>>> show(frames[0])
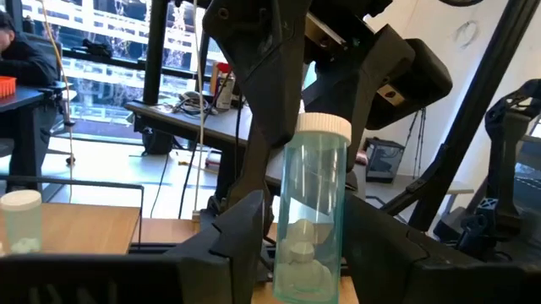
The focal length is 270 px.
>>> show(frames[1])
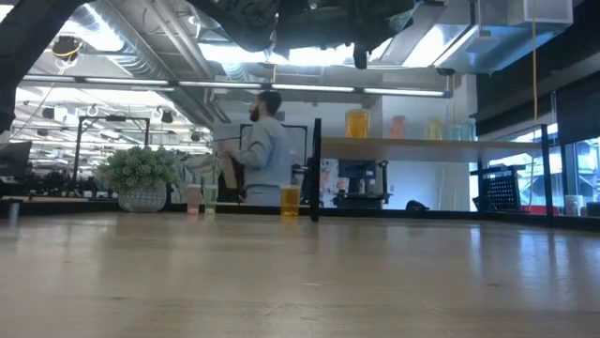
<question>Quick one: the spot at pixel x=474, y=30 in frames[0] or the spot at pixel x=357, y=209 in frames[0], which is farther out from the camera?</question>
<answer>the spot at pixel x=474, y=30 in frames[0]</answer>
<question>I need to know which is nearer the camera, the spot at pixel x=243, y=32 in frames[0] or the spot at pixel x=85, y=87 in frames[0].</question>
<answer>the spot at pixel x=243, y=32 in frames[0]</answer>
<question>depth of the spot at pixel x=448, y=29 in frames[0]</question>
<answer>about 2.23 metres</answer>
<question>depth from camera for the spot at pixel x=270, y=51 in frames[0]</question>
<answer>about 0.13 metres</answer>
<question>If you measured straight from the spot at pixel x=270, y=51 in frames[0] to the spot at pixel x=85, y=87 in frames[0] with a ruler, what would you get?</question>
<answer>about 2.59 metres</answer>
